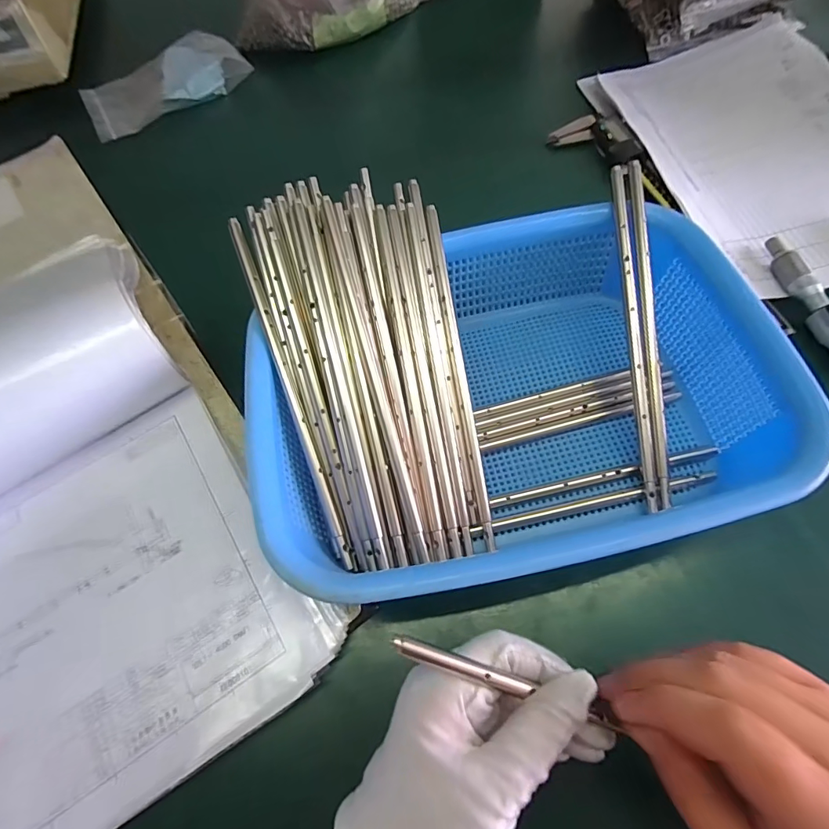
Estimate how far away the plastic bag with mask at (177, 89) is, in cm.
52.6
